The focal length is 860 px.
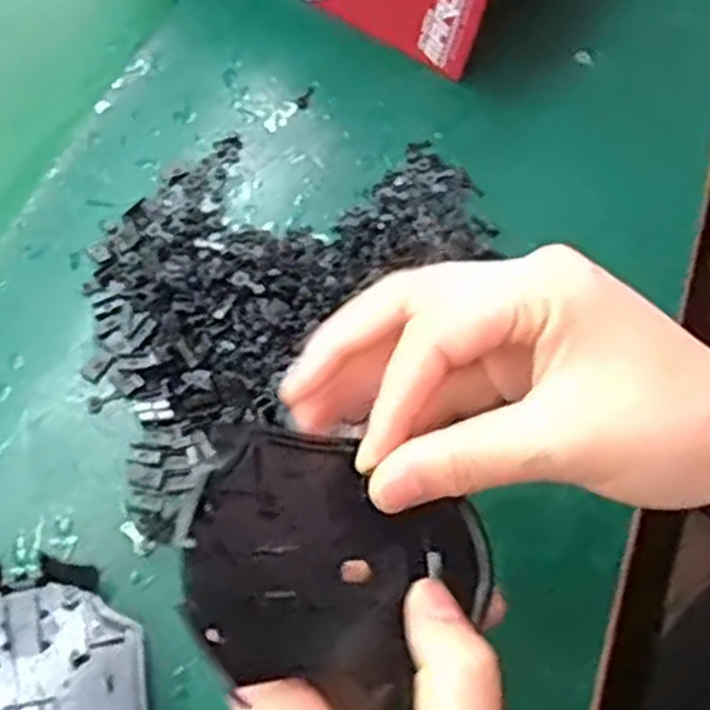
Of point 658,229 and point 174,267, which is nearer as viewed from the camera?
point 174,267

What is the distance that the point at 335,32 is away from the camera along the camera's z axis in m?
0.454

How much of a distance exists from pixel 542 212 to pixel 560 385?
0.623 ft

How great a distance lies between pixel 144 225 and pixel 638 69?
0.280m

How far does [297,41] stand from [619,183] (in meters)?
0.182

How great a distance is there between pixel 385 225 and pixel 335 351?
133 millimetres

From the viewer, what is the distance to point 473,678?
0.817ft

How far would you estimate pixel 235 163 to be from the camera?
416 mm

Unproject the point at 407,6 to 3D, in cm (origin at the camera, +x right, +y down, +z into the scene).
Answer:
(2.7, -17.9, 42.9)

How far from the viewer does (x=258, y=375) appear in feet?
1.185

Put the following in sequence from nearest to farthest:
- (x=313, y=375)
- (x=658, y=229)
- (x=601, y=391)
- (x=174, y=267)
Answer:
(x=601, y=391), (x=313, y=375), (x=174, y=267), (x=658, y=229)

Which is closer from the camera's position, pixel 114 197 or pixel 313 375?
pixel 313 375

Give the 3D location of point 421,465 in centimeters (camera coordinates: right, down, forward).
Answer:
(1.8, 3.1, 25.9)

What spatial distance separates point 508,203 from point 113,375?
20.8cm

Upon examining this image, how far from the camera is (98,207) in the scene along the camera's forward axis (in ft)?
1.289

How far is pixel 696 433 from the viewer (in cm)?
25.6

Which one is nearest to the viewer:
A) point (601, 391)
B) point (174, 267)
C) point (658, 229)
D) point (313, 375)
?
point (601, 391)

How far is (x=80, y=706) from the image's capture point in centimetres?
29.8

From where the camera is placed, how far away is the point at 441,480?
26.0cm

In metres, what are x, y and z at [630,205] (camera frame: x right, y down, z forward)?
(0.132, -0.074, 0.431)

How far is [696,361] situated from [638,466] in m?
0.035

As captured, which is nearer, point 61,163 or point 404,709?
point 404,709

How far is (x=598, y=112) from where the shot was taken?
453 mm
